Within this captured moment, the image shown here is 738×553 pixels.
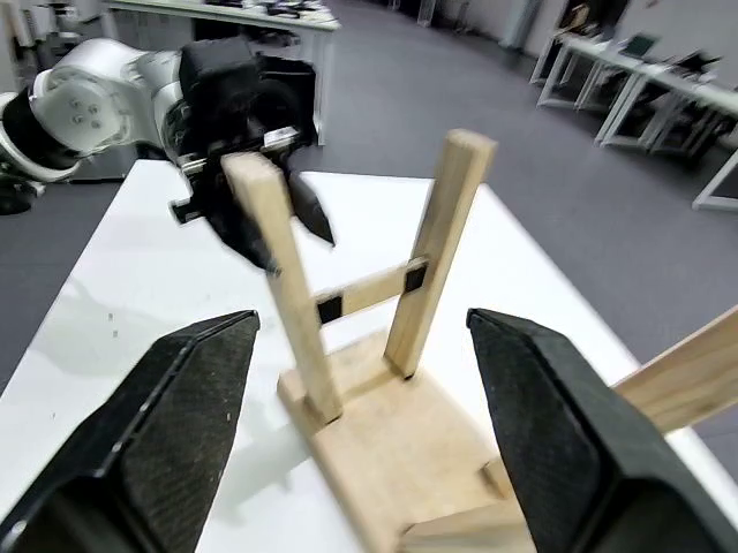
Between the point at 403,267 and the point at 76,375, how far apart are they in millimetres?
316

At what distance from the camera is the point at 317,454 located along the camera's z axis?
0.30 meters

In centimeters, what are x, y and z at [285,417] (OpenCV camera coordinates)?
(-7.5, 11.2, 32.9)

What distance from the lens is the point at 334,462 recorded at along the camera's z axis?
285mm

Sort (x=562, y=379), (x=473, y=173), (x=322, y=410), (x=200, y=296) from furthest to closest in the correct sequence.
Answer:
(x=200, y=296)
(x=322, y=410)
(x=473, y=173)
(x=562, y=379)

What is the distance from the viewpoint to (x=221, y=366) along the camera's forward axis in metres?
0.08

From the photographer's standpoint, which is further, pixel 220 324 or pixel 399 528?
pixel 399 528

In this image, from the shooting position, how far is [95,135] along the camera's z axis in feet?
0.88

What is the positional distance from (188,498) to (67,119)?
320 millimetres

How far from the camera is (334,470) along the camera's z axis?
0.28 metres

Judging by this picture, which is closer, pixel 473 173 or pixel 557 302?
pixel 473 173

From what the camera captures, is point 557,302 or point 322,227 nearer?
point 322,227

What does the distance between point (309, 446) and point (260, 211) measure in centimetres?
22.0

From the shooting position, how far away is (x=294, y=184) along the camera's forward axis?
24.3 cm

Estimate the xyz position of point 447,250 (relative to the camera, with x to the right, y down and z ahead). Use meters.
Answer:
(0.064, -0.037, 0.269)

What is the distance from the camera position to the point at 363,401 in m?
0.33

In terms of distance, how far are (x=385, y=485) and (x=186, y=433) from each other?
0.25 metres

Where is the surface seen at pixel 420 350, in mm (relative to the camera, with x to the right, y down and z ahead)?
(53, 51, 338)

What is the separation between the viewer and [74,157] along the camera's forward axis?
0.940 feet

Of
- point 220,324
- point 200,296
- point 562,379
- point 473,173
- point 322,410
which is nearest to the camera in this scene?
point 562,379

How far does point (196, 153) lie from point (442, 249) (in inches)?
7.06

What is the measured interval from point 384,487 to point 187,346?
0.26 meters

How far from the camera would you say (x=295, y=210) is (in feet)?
0.82
